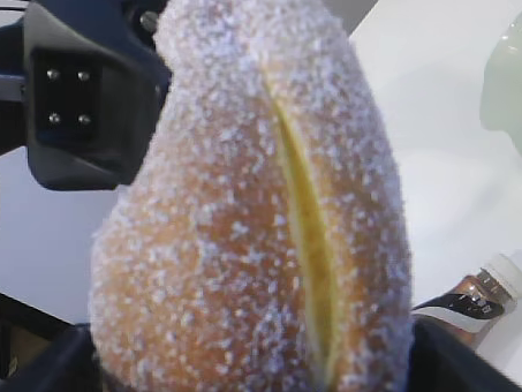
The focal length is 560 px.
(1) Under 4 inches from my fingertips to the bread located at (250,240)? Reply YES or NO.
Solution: YES
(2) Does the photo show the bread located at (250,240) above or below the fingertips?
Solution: above
